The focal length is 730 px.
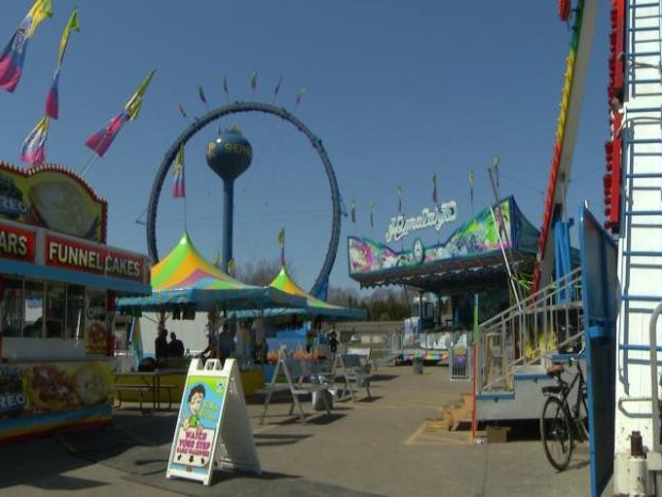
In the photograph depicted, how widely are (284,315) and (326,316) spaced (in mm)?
2061

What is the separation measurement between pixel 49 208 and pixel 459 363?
15662mm

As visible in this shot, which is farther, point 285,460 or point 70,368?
point 70,368

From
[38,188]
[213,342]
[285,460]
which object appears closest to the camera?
[285,460]

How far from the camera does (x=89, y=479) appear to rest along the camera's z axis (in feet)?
26.4

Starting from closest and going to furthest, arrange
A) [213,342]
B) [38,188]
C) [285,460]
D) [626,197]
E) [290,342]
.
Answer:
[626,197] → [285,460] → [38,188] → [213,342] → [290,342]

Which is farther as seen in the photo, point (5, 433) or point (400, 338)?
point (400, 338)

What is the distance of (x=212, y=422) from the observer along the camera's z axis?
789cm

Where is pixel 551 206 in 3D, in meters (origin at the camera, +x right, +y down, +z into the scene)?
(5.24, -1.00, 17.27)

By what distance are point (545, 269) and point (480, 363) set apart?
8.45 meters

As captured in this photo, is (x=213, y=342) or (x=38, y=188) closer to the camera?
(x=38, y=188)

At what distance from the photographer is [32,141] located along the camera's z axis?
16.3 meters

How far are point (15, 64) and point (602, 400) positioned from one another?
11.7 metres

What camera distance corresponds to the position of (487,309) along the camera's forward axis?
45.2 meters

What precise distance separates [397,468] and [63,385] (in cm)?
565

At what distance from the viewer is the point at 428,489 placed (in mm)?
7566

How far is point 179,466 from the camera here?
793 centimetres

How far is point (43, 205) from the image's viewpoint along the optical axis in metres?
11.5

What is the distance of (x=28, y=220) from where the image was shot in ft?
36.5

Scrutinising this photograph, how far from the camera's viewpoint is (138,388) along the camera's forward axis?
14439 mm

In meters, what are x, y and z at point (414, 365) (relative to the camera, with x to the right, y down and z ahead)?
(3.50, 4.92, 30.61)

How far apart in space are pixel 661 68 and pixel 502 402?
4895 millimetres

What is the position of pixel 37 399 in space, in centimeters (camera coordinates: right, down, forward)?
(-434, 223, 1074)
